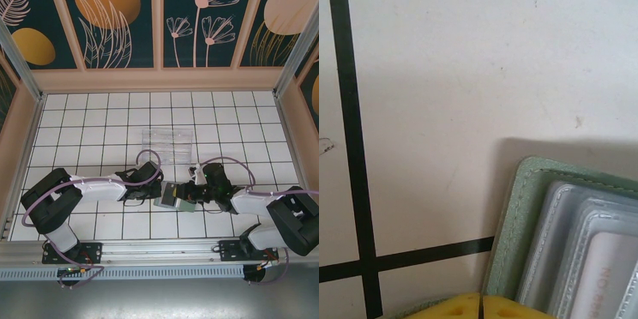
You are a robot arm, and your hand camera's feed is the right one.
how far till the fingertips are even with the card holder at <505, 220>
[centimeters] Around 1.0 cm forward.
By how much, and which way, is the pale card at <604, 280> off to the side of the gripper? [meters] 0.033 m to the right.
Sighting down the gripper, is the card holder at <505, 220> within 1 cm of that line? no
